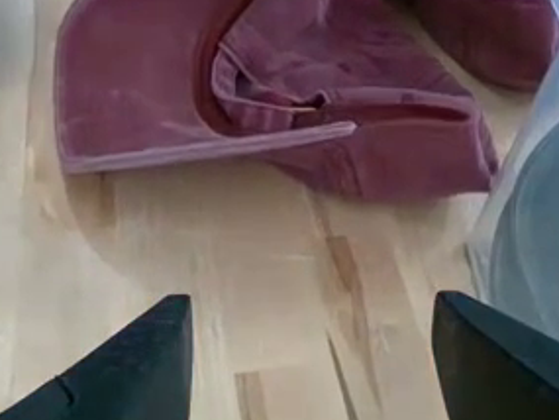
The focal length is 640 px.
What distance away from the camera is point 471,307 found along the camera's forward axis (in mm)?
98

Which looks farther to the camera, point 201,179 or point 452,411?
point 201,179

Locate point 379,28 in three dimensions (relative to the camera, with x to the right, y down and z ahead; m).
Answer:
(0.062, -0.113, 0.400)

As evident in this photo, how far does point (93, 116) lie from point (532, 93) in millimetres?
263

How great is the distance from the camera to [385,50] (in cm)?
39.4

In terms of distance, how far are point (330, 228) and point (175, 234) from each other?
0.252 ft

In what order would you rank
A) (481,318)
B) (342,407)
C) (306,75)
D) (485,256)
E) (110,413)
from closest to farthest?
1. (110,413)
2. (481,318)
3. (342,407)
4. (485,256)
5. (306,75)

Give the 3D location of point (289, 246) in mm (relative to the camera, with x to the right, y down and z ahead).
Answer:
(5, 18, 311)

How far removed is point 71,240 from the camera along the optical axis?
297 mm

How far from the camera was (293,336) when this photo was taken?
28.3 cm

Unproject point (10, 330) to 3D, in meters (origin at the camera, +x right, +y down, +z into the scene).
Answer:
(-0.113, 0.051, 0.266)

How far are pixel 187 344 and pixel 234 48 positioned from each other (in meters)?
0.282

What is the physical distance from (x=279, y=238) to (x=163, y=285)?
0.201ft

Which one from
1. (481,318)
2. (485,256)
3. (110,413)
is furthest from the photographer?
(485,256)

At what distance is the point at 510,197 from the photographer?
287 mm

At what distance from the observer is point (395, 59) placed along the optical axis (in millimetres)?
390

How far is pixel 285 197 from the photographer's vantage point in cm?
33.0

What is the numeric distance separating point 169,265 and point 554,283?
165 mm

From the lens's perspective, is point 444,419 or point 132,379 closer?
point 132,379

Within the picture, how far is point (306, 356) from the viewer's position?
10.93 inches

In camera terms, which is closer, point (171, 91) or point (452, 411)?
point (452, 411)

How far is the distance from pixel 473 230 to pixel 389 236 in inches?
1.72

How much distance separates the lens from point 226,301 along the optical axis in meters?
0.288
